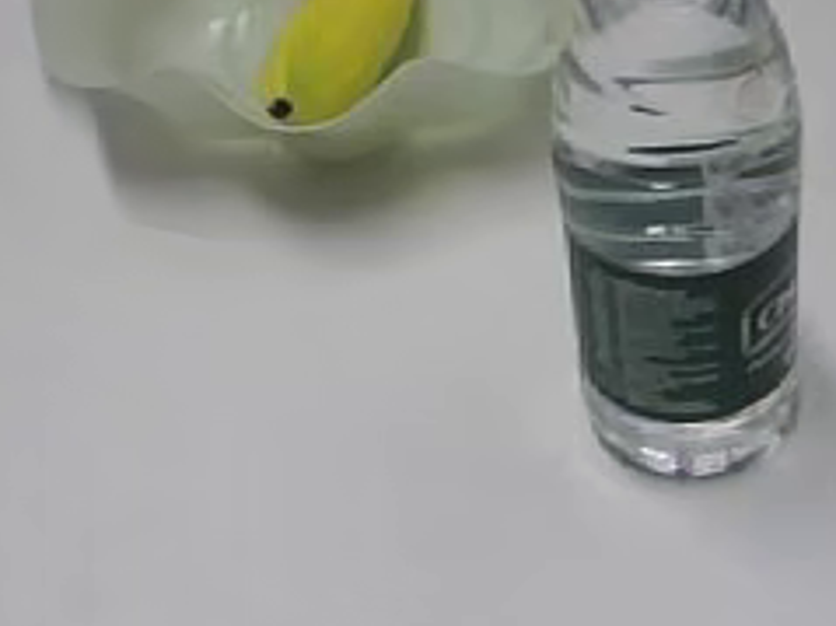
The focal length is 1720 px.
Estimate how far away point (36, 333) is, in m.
0.502
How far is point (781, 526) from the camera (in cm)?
44.0
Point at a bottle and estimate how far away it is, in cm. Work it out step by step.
Position in the image: (676, 85)
Edge pixels: (554, 146), (799, 146)
Apparent size = 799 − 554 = 245 px
Actual size ≈ 5.6 cm
Depth = focal length × actual size ÷ apparent size = 1720 × 5.6 ÷ 245 = 39.3 cm
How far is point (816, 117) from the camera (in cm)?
55.3
